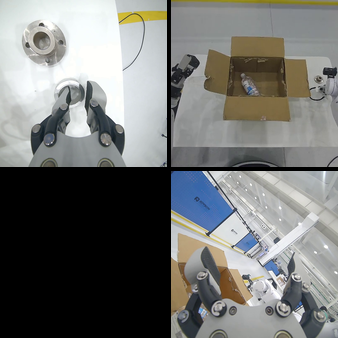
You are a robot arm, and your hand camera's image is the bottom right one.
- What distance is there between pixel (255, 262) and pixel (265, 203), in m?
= 7.985
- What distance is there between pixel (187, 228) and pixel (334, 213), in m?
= 8.640
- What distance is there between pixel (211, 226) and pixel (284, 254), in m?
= 8.751
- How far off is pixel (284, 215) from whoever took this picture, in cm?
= 909.3
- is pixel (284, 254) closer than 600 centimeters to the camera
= no
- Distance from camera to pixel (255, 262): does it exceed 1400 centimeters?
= no
